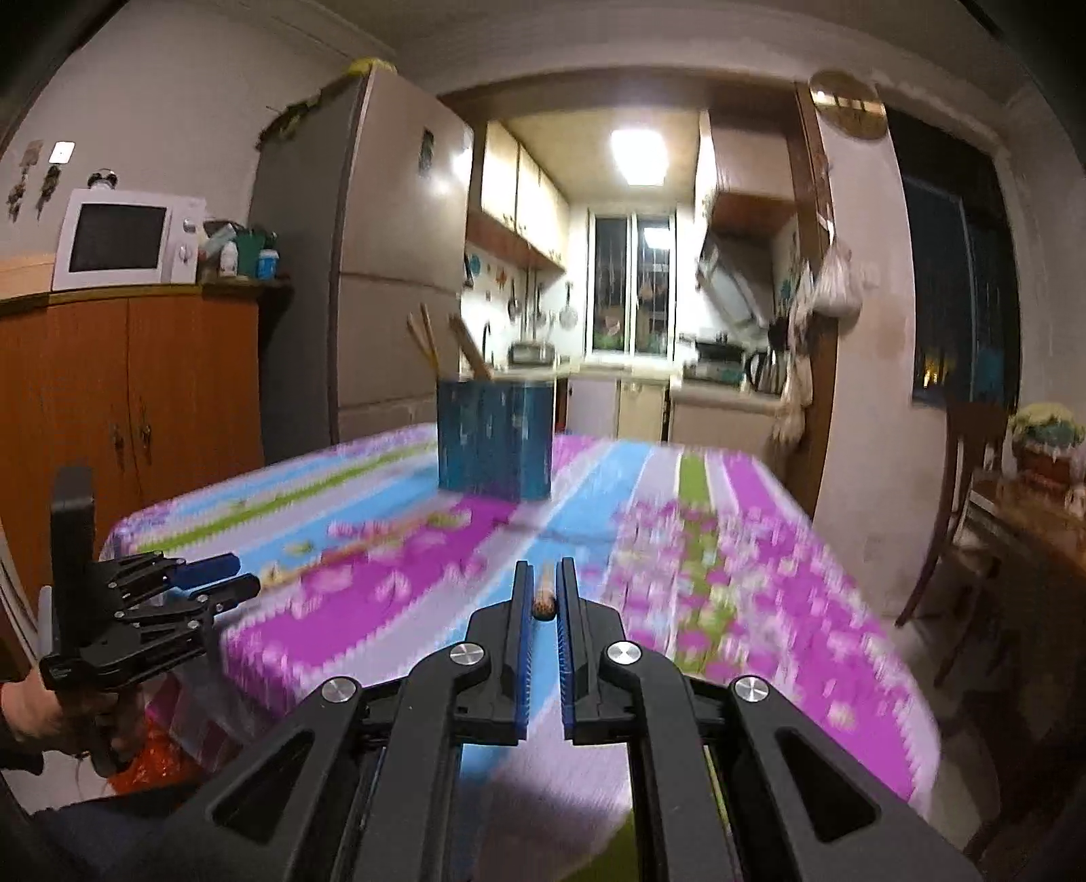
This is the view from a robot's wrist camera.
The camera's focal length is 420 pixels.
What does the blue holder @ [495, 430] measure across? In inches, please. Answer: 5.4
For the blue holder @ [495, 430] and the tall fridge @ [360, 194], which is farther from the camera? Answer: tall fridge
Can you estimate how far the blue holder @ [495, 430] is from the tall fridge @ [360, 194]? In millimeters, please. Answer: 871
